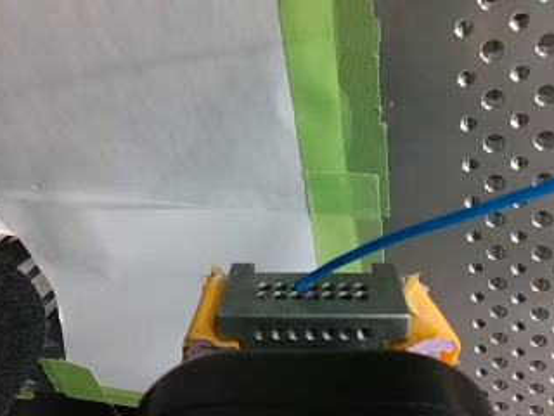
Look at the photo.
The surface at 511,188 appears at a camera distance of 23.3 centimetres.
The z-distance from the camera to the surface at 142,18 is 25.9 centimetres.
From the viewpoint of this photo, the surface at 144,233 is 35.6 centimetres away.
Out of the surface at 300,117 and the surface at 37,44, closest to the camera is the surface at 300,117.
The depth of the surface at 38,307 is 44.9 centimetres.
